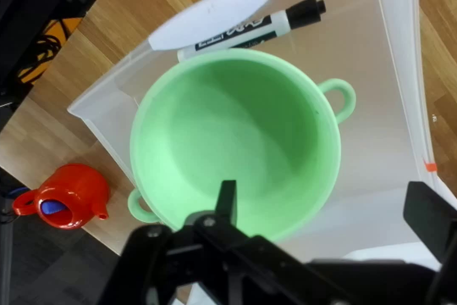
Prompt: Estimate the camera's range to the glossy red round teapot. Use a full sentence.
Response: In camera coordinates, the glossy red round teapot has a depth of 53.8 cm.

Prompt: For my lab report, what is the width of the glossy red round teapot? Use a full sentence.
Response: Measured across, the glossy red round teapot comes to 10.2 cm.

